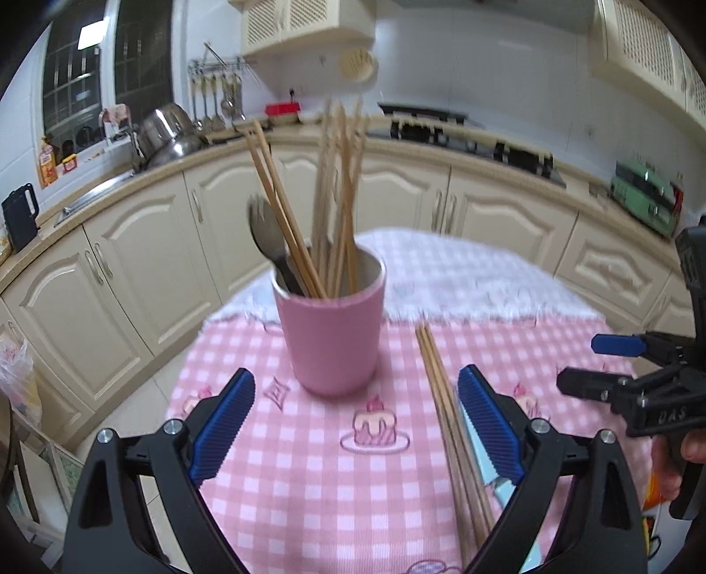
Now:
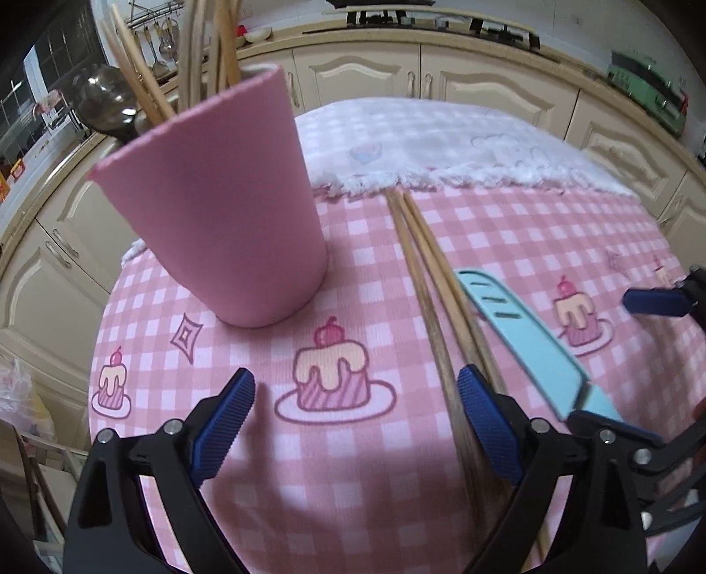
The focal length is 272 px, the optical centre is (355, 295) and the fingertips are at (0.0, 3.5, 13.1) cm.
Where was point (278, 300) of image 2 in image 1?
[346, 383]
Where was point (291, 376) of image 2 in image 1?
[351, 425]
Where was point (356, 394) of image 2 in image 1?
[388, 439]
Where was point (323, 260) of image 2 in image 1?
[375, 363]
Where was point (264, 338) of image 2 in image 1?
[334, 403]
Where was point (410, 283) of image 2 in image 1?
[425, 381]
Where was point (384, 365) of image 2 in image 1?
[405, 425]
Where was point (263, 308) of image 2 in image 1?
[336, 386]
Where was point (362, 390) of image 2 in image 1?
[392, 437]
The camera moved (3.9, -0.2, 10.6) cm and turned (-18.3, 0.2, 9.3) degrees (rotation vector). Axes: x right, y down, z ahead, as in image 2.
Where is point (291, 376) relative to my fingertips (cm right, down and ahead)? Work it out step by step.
Same point in image 1: (351, 425)
Lens distortion: too large to triangulate
Estimated depth ≈ 12.3 cm
Right of the camera ≈ -3.1 cm
Down from the camera ≈ 3.8 cm
From the fingertips = (right, down, depth) - fingertips = (-3.1, 3.8, 12.3) - (0.0, 3.5, 13.1) = (-3.1, 0.3, -0.8) cm
Between the fingers? maybe
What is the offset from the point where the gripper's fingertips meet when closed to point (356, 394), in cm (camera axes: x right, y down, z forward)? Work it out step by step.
Same point in image 1: (388, 439)
Lens distortion: too large to triangulate
Estimated depth ≈ 11.6 cm
Right of the camera ≈ 0.0 cm
Down from the camera ≈ 4.4 cm
From the fingertips = (right, down, depth) - fingertips = (0.0, 4.4, 11.6) - (0.0, 3.5, 13.1) = (0.0, 0.9, -1.5) cm
Between the fingers? yes
